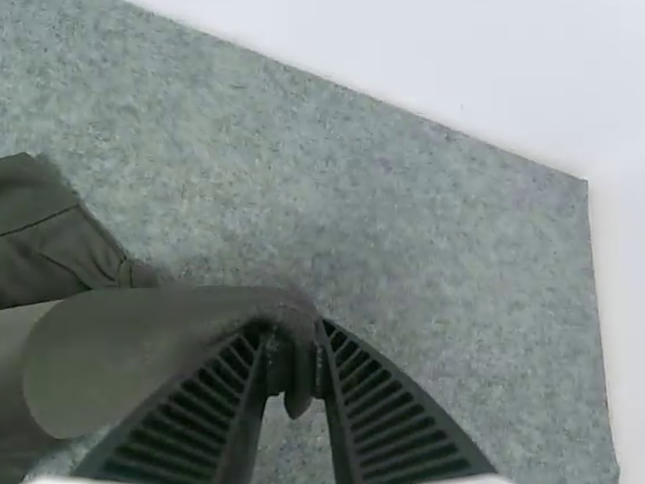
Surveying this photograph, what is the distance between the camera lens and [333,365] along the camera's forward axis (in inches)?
4.40

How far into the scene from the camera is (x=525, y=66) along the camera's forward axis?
17.38 inches

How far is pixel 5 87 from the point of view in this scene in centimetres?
36.2

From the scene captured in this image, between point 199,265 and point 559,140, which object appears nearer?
point 199,265

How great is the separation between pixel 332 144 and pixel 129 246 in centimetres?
19.2

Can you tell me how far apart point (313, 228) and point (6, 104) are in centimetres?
23.1

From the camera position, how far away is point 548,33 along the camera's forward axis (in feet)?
1.337

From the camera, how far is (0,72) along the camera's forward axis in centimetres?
36.4

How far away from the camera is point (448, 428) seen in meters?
0.089

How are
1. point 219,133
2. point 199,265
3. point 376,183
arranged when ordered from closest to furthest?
point 199,265, point 219,133, point 376,183

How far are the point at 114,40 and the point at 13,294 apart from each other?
0.211m

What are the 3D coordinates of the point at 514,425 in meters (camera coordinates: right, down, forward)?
(0.162, 0.155, 0.436)

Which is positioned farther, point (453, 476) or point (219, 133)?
point (219, 133)

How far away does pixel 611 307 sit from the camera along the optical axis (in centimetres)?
51.5

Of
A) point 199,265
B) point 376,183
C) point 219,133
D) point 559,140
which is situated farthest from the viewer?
point 559,140

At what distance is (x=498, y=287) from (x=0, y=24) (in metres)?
0.450

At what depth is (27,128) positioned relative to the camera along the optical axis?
35.8 centimetres

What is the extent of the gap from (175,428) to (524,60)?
0.437 meters

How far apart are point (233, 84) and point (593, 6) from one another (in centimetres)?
28.3

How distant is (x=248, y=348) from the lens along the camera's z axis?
0.391 feet

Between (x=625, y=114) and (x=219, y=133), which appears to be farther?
(x=625, y=114)

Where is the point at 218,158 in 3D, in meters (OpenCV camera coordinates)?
(-0.081, -0.065, 0.408)

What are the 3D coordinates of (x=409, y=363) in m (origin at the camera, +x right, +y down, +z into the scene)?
(0.070, 0.098, 0.416)
